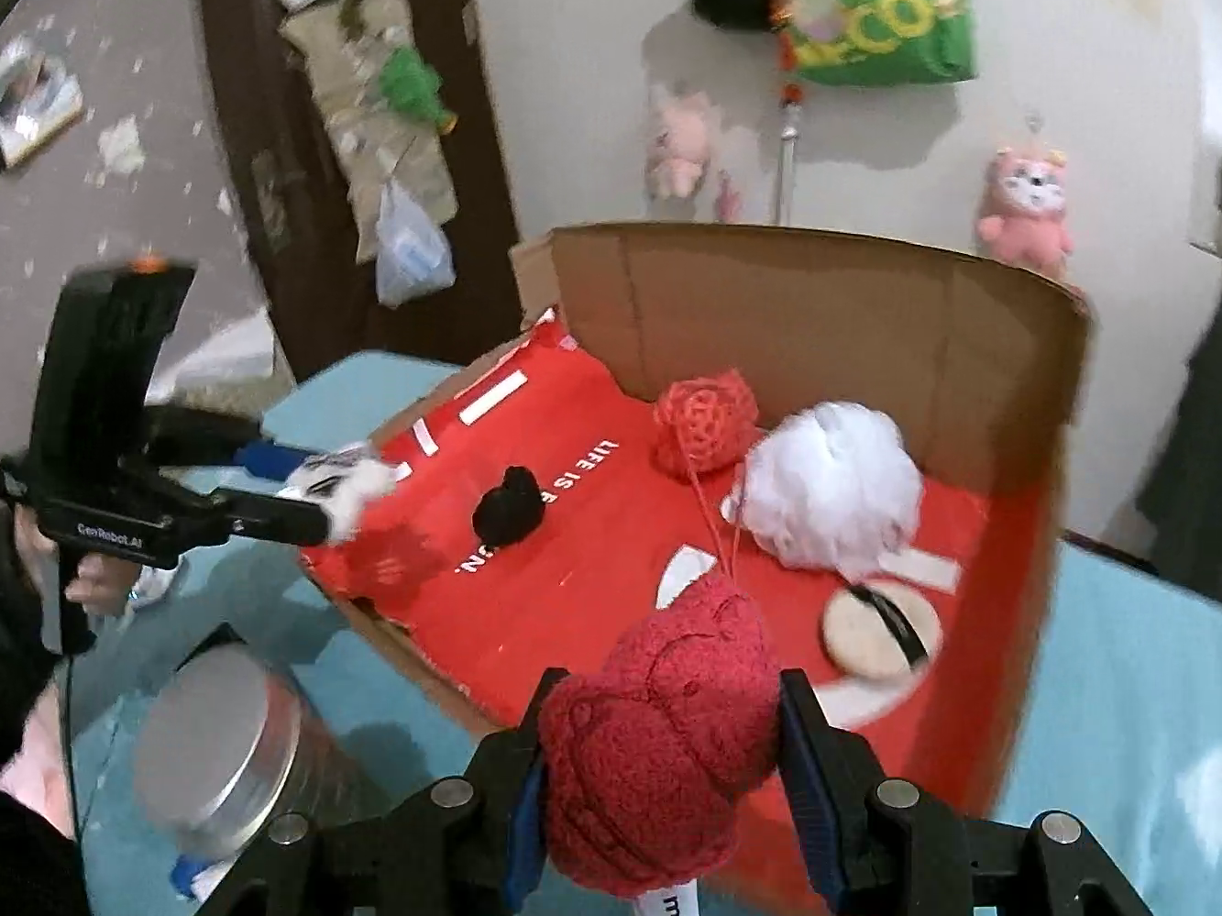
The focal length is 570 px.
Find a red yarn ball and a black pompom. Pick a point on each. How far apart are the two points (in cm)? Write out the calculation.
Red yarn ball: at (708, 417), depth: about 30.2 cm
Black pompom: at (511, 504), depth: about 30.4 cm
Difference in the image plane: about 11.8 cm
Depth difference = 30.4 - 30.2 = 0.2 cm
Straight-line distance = sqrt(difference in the image plane^2 + depth difference^2) = sqrt(11.8^2 + 0.2^2) = 11.8 cm
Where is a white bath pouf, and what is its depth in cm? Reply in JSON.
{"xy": [836, 486], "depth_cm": 24.1}
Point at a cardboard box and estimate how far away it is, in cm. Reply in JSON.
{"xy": [822, 312], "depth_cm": 29.2}
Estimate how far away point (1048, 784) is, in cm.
17.8
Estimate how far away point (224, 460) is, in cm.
20.8
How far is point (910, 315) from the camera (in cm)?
26.2
